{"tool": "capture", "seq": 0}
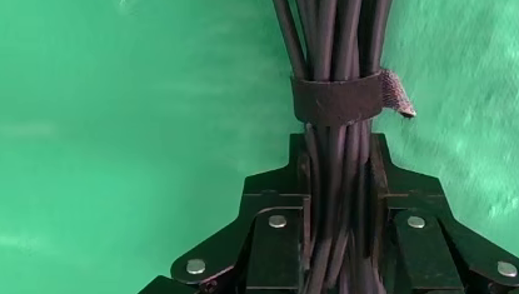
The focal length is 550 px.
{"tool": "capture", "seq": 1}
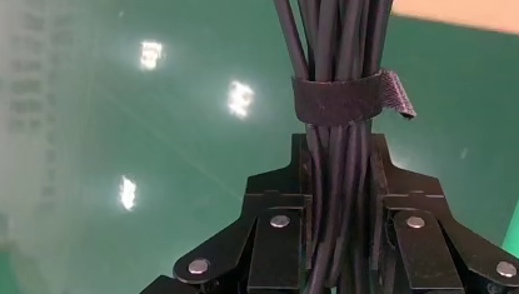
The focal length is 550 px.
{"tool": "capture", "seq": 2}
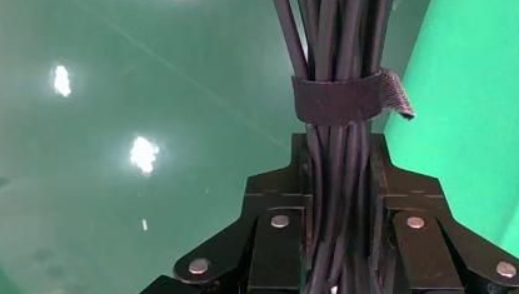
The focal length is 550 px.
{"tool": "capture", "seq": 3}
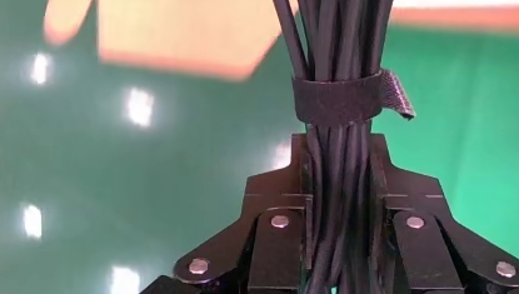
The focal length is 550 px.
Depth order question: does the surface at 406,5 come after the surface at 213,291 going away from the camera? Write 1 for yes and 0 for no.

1

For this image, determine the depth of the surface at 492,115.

The depth is 10.4 inches.

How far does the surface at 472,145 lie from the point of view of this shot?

Looks like 10.7 inches.

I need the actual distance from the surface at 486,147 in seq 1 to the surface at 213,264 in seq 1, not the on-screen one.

About 14.4 inches.

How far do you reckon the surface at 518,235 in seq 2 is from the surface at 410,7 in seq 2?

Approximately 7.1 inches.

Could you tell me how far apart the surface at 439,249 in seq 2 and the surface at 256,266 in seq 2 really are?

approx 1.5 inches

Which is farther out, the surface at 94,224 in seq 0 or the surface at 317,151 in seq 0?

The surface at 94,224 in seq 0 is further away.

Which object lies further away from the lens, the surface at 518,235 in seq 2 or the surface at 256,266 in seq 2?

It would be the surface at 518,235 in seq 2.

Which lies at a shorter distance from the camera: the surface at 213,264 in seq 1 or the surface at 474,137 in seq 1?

The surface at 213,264 in seq 1, it seems.

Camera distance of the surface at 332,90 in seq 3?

Somewhere near 5.3 inches.

